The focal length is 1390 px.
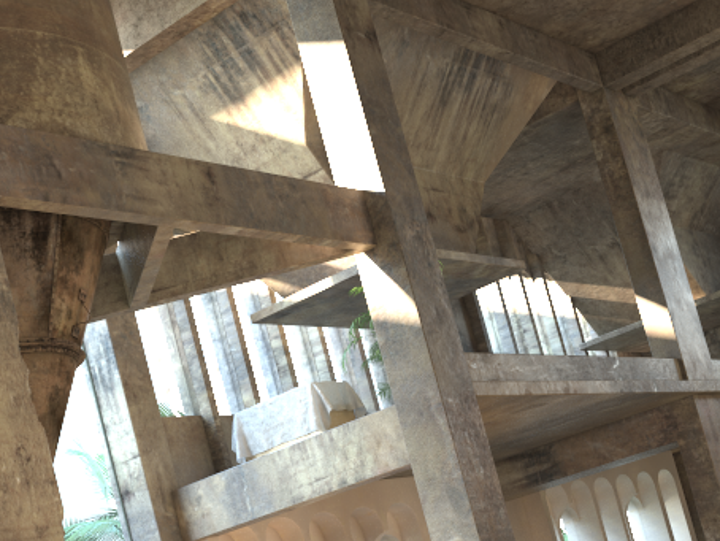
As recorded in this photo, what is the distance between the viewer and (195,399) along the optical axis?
19.2 m

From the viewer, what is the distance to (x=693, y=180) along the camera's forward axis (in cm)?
2795

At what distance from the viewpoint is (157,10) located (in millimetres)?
17915

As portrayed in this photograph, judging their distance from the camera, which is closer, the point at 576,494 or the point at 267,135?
the point at 267,135

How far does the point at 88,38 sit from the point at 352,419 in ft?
21.5

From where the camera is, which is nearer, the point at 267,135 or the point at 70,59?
the point at 70,59

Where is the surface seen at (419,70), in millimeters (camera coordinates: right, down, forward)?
(797, -2649, 19713)

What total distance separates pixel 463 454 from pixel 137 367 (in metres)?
5.25

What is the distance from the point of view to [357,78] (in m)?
16.1

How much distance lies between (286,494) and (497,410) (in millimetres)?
2809

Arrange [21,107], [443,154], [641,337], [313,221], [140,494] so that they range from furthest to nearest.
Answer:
[641,337], [443,154], [140,494], [313,221], [21,107]

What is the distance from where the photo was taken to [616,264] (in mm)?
28328

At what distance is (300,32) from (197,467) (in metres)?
5.87

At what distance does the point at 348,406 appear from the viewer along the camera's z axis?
1790 cm

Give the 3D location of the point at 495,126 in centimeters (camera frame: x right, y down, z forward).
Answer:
(202, -210, 2166)

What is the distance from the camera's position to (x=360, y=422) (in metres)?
16.2

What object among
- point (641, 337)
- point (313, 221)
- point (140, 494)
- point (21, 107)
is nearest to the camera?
point (21, 107)

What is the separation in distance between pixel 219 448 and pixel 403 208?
193 inches

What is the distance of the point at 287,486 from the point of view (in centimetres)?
1678

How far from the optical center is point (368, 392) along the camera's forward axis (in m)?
22.2

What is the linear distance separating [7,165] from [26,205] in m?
0.36

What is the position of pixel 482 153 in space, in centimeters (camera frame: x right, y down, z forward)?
(184, -171, 2165)

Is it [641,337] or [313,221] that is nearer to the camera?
[313,221]
